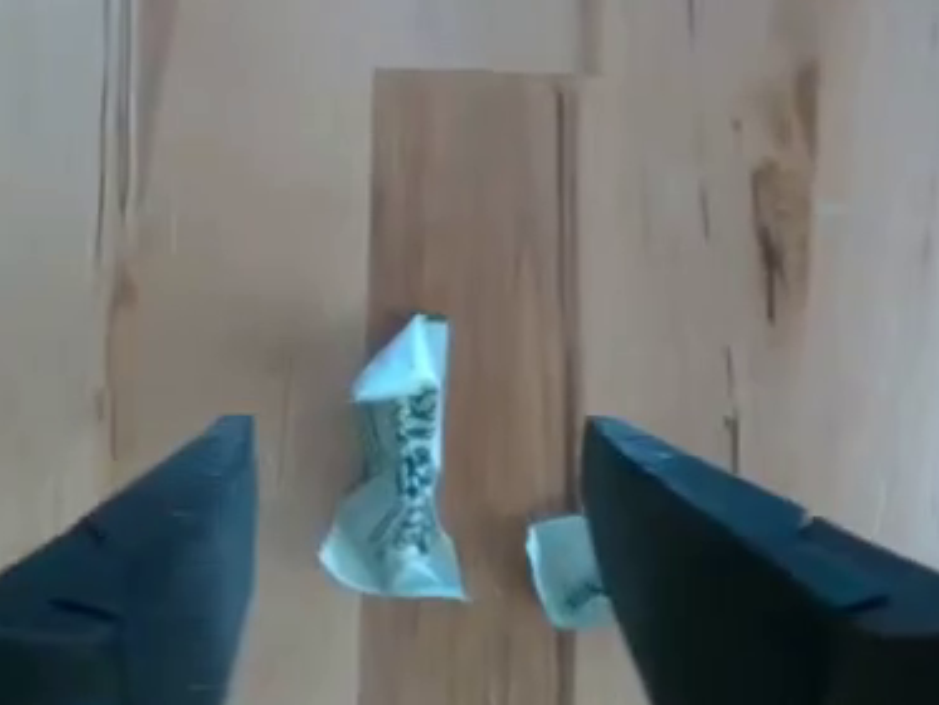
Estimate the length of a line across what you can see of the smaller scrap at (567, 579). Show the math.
True size ~ 2.2 cm
Endpoints: (551, 520), (582, 631)
Apparent size = sqrt((582 - 551)**2 + (631 - 520)**2) = 115 px
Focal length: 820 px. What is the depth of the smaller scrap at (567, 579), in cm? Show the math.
Distance = focal length * true size / apparent size = 820 * 2.2 / 115 = 15.7 cm
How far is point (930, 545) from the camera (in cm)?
16.6
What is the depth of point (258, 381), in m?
0.158
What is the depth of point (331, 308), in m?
0.157
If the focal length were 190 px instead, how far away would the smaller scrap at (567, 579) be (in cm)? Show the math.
Distance = focal length * true size / apparent size = 190 * 2.2 / 115 = 3.6 cm
